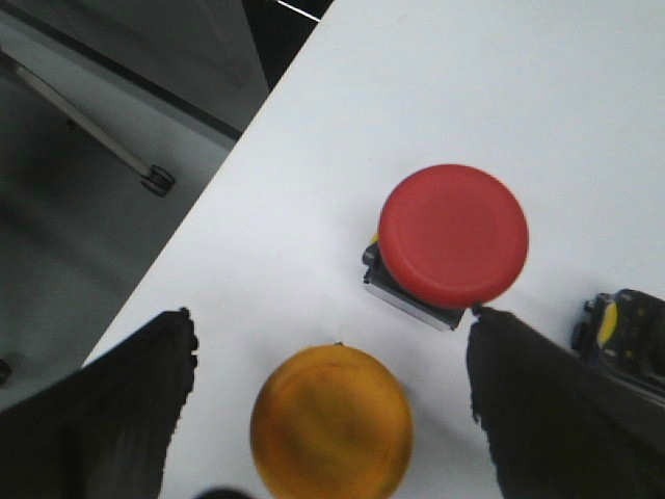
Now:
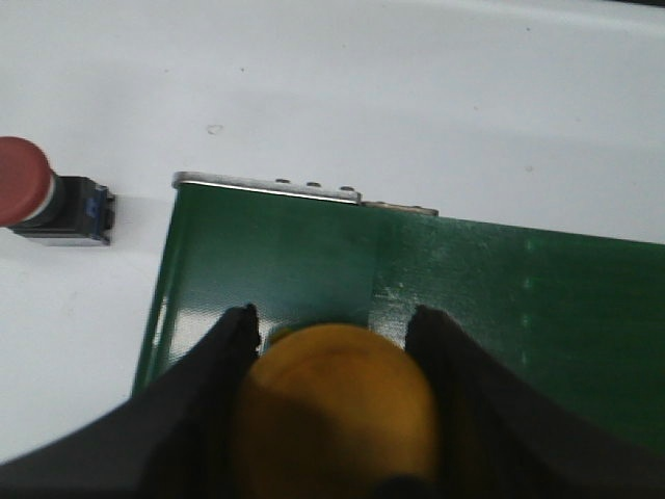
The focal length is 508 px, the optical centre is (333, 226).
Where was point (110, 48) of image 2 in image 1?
out of view
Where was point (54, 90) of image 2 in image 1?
[609, 155]
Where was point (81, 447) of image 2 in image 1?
on the gripper
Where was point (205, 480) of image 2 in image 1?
on the gripper
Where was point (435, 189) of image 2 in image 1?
out of view
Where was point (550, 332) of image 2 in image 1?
out of view
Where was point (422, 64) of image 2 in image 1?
out of view
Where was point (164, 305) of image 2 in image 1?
out of view
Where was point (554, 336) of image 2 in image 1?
out of view
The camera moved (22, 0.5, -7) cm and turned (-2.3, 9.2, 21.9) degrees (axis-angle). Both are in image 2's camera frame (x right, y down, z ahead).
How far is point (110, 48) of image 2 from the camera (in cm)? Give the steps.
Same point in image 1: out of view, so can't triangulate
Depth by eye ≈ 30.3 cm
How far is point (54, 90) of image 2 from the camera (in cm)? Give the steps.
Same point in image 1: (609, 155)
Lens distortion: small
Without the rotation = (609, 155) rotated by (2.3, -9.2, -21.9) degrees = (469, 62)
Disparity in x = 469 − 54 = 415 px
Pixels from centre = 469 − 333 = 136 px
Depth = (focal length × move right − pixels from centre × move ahead) / disparity = (508 × 22 − 136 × (-7)) / 415 = (11176 − (-952)) / 415 = 12128 / 415 = 29.2 cm
